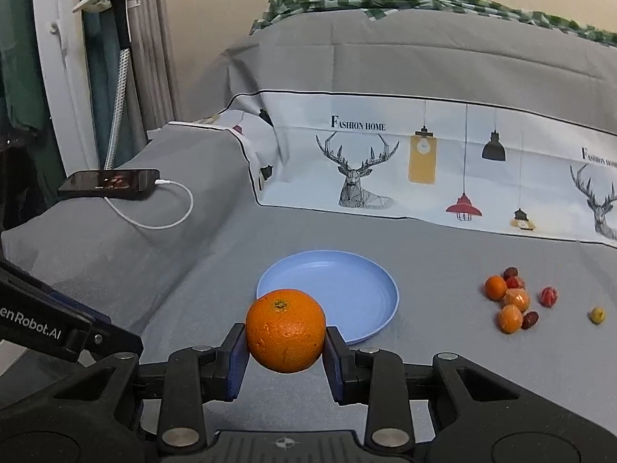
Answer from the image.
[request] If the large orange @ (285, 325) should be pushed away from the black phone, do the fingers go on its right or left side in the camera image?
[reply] left
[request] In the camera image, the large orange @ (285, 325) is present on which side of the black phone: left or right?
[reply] right
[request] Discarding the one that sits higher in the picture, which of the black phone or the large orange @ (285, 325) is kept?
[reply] the large orange
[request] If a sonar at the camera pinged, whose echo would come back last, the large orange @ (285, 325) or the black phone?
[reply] the black phone
